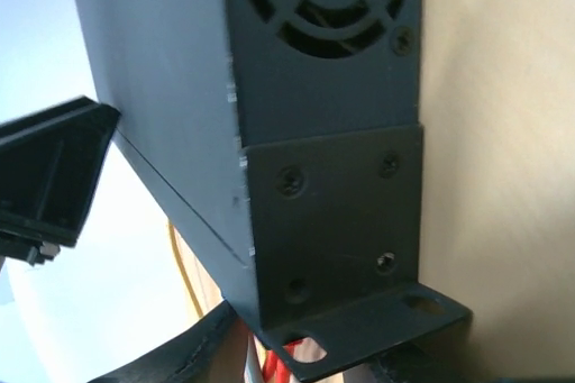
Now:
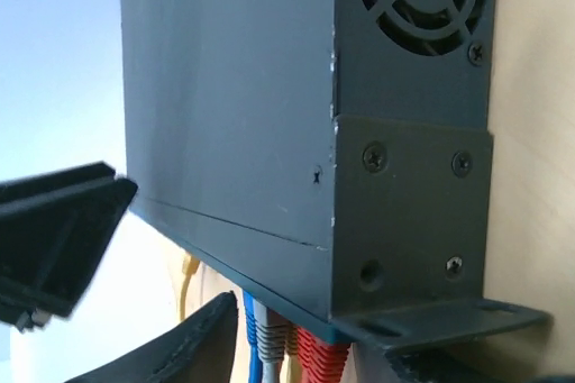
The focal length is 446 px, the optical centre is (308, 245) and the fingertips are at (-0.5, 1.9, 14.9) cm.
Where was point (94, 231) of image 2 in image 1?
[84, 161]
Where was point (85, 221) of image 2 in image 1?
[73, 152]
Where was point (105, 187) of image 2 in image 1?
[86, 114]
